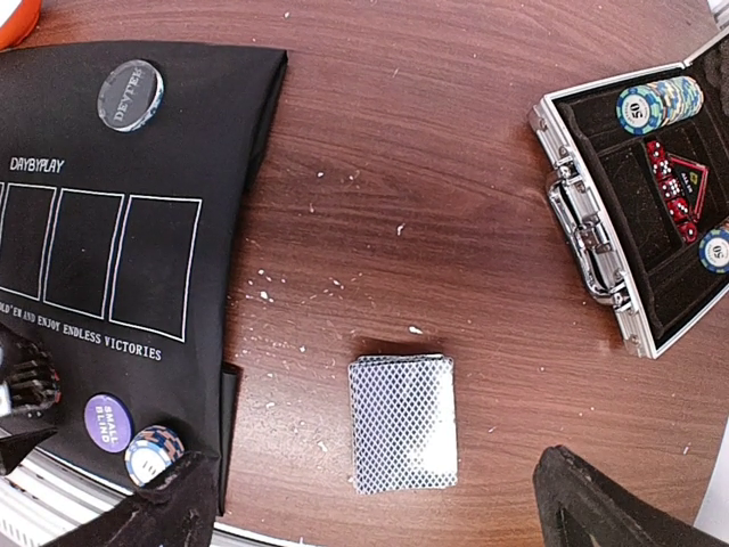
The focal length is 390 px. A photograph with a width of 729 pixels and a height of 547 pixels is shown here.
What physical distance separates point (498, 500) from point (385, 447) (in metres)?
0.12

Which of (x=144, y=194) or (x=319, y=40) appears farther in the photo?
(x=319, y=40)

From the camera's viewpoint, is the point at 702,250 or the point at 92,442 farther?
the point at 702,250

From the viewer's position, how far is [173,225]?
0.25 metres

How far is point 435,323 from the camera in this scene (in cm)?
25.8

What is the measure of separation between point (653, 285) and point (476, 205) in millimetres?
163

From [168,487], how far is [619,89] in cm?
36.8

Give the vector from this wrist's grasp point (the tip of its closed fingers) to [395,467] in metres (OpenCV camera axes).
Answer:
(0.015, 0.069, 0.129)

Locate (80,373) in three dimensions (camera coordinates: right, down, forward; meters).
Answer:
(-0.228, 0.081, 0.238)

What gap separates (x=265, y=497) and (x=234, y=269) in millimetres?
167

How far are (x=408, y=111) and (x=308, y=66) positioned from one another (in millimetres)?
85

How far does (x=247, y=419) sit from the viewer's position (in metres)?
0.25

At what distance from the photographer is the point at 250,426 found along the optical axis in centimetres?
24.6

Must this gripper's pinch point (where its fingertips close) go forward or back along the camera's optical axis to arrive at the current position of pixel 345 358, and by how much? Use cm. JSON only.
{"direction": "forward", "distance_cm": 16.1}

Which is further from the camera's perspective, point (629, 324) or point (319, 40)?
point (319, 40)

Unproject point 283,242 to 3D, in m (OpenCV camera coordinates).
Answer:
(-0.059, -0.019, 0.257)

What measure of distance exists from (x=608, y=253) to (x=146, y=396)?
348mm

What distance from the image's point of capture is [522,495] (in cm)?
25.2

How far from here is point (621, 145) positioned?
250mm

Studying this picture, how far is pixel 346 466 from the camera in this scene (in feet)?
0.81

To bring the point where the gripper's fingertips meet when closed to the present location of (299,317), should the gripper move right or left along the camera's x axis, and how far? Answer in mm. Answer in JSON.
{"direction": "left", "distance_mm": 49}

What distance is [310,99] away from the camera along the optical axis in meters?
0.27

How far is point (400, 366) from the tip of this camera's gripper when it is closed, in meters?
0.14

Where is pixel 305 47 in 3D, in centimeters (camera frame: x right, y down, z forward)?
(-5.1, -17.7, 26.8)

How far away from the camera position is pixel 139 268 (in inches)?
9.67
